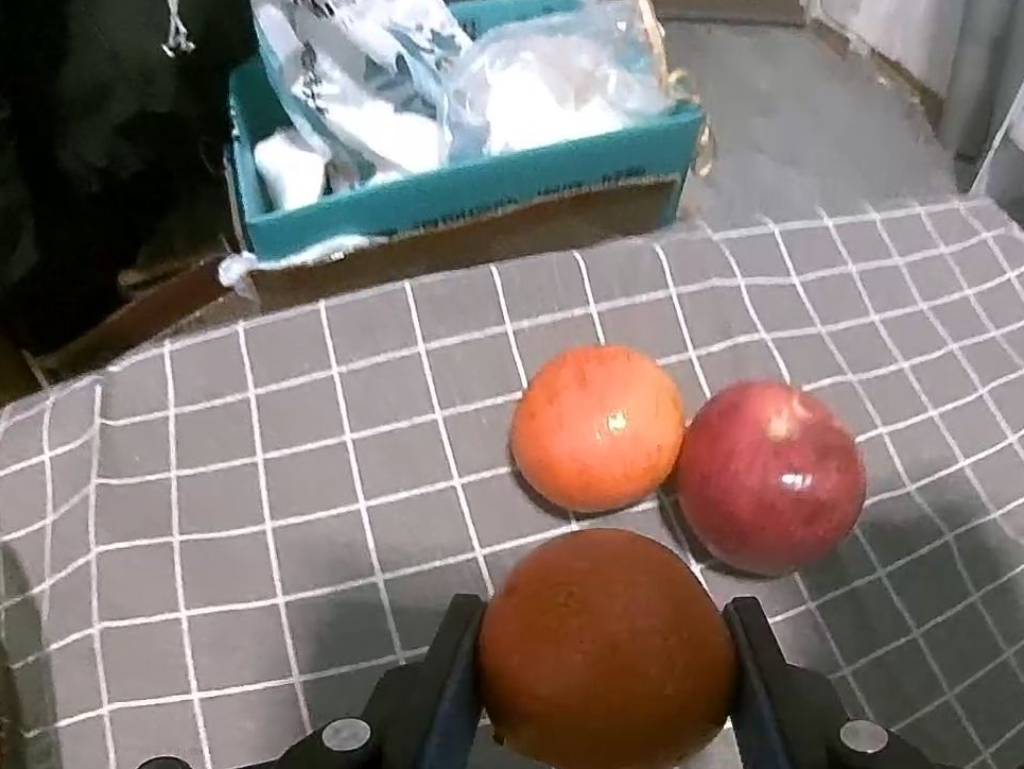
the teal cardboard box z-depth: 42.4 cm
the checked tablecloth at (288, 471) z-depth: 25.3 cm
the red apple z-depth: 21.7 cm
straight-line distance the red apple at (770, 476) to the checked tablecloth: 19.3 cm
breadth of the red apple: 7.0 cm
